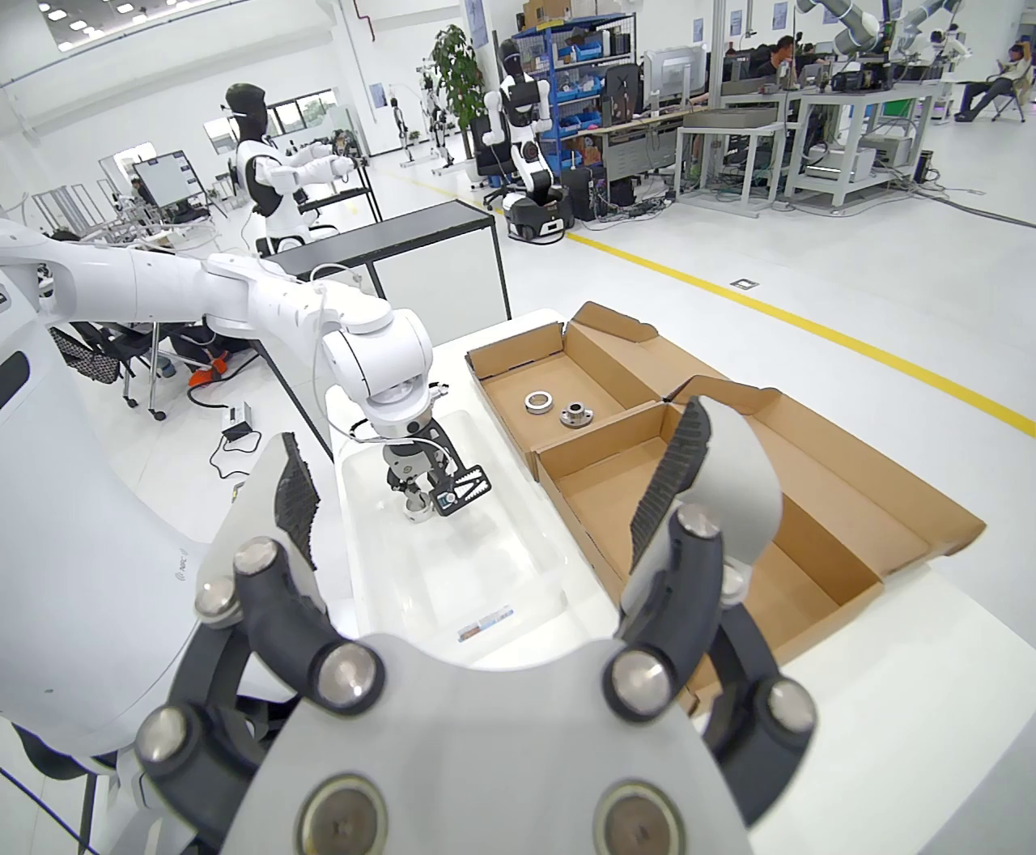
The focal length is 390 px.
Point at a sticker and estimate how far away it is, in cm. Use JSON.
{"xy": [505, 613], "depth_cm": 44.5}
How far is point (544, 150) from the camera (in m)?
4.145
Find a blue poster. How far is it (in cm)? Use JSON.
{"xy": [480, 31], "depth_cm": 428.3}
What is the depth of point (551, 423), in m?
0.673
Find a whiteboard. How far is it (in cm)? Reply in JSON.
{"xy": [171, 179], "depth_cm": 405.5}
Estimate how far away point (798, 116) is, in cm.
314.0
